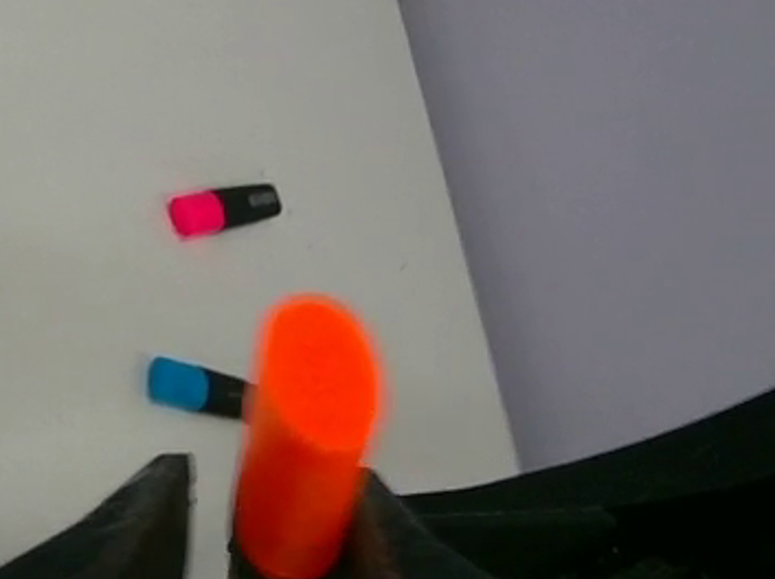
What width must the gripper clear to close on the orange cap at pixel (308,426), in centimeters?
1.6 centimeters
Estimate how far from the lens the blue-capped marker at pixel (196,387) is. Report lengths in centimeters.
49.7 centimeters
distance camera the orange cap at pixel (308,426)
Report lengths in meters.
0.102 meters
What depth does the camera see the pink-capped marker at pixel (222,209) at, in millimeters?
552 millimeters
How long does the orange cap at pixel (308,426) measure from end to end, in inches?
1.5 inches
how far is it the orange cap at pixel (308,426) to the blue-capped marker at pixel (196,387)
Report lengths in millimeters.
400 millimeters
